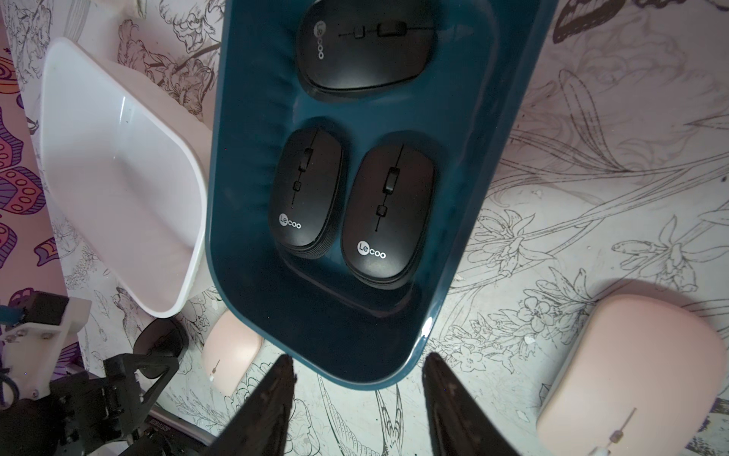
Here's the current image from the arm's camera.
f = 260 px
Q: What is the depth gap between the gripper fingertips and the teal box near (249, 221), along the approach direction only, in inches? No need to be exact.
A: 5 inches
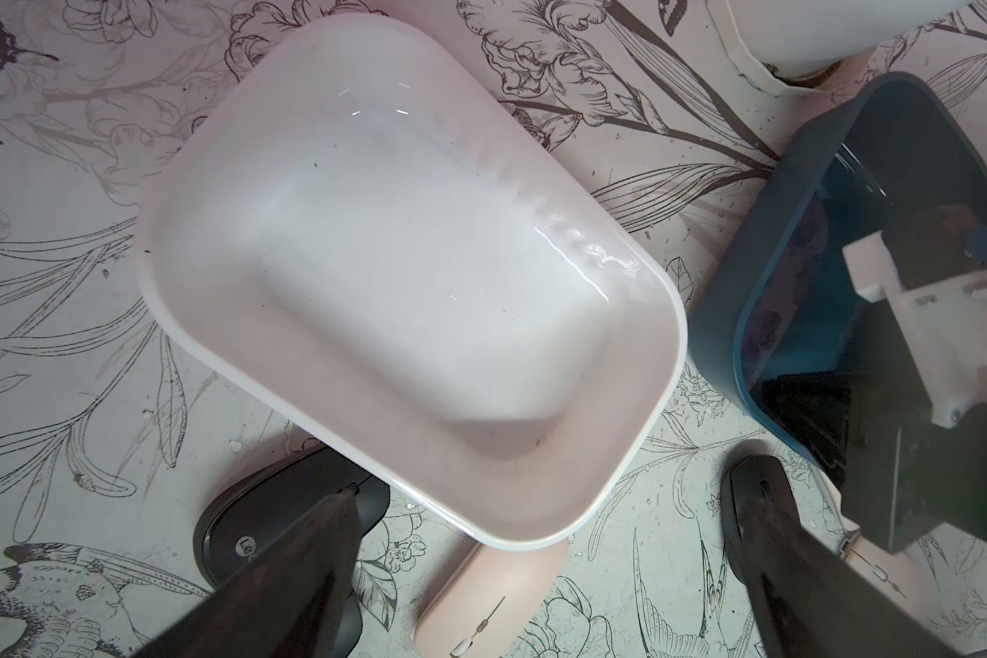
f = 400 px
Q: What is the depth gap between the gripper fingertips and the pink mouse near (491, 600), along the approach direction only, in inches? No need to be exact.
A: 3 inches
